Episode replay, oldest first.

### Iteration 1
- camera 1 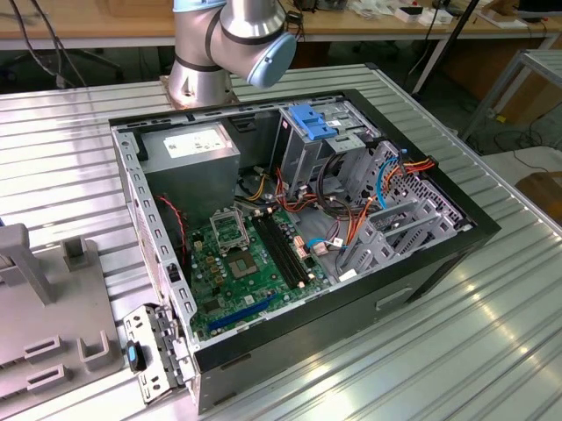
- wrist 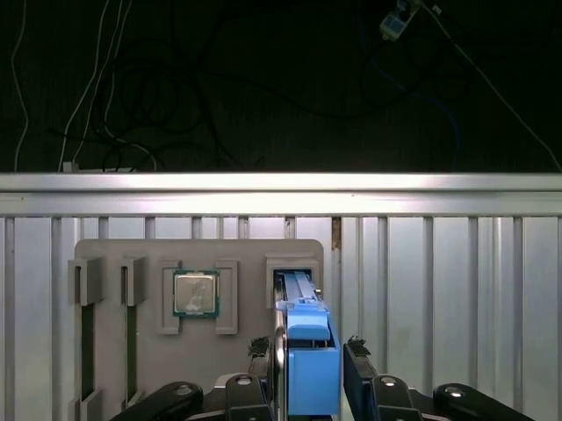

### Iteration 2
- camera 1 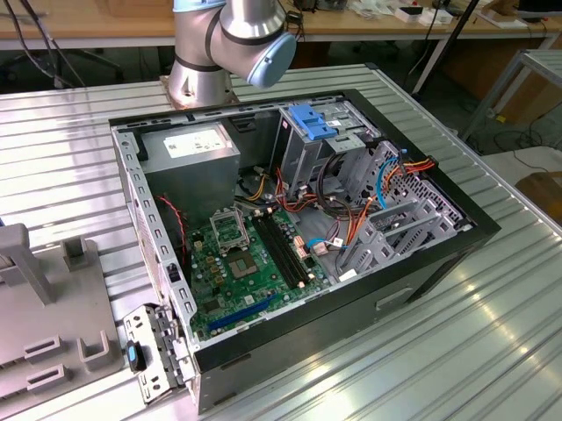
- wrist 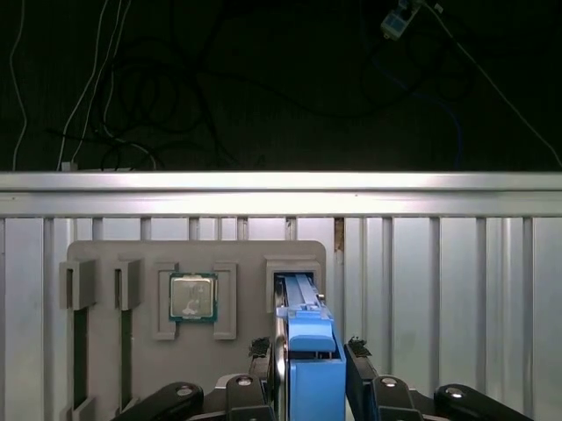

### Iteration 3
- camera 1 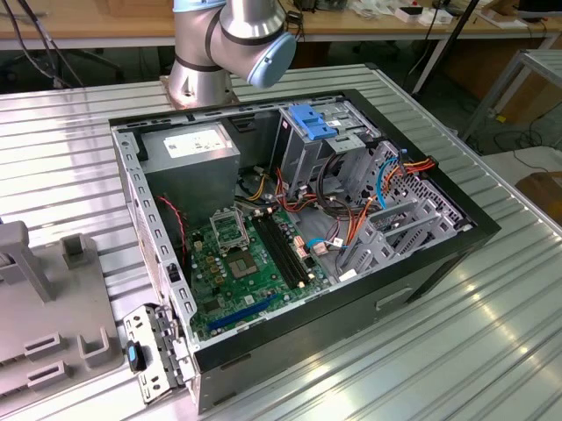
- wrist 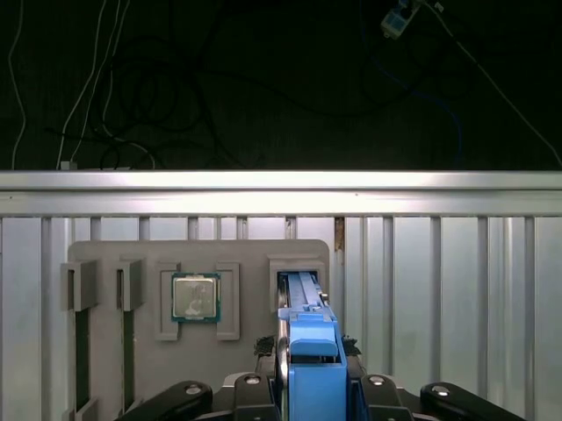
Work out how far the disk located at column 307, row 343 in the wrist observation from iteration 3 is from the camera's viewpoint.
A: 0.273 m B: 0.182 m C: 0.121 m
C
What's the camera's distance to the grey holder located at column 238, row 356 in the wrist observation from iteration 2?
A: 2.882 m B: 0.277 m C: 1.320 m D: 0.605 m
B
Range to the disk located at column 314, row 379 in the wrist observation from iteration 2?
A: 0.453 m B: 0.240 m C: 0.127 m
C
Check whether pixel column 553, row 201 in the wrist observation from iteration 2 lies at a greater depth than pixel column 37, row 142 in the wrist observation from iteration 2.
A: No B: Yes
A
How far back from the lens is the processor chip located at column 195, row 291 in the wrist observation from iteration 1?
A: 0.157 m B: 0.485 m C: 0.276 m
C
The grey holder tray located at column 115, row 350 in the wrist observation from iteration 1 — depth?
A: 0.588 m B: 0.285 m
B
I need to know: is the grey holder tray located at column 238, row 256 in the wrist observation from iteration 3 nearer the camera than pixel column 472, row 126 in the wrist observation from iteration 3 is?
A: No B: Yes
B
